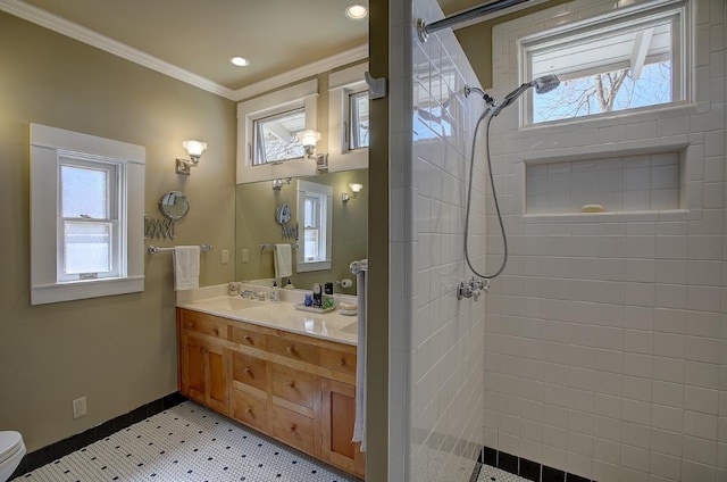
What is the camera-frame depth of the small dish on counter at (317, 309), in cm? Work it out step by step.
Opposite edges: (295, 307), (334, 310)
Real span across the line of sight ≈ 29.7 cm
Apparent span = √((334 − 295)² + (310 − 307)²) = 39 px
Focal length ≈ 330 px
Depth = focal length × real span ÷ apparent span = 330 × 29.7 ÷ 39 = 251.3 cm
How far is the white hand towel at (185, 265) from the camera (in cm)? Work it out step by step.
Opposite edges: (186, 245), (186, 290)
Real span across the line of sight ≈ 35.8 cm
Apparent span = 290 − 245 = 45 px
Depth = focal length × real span ÷ apparent span = 330 × 35.8 ÷ 45 = 262.5 cm
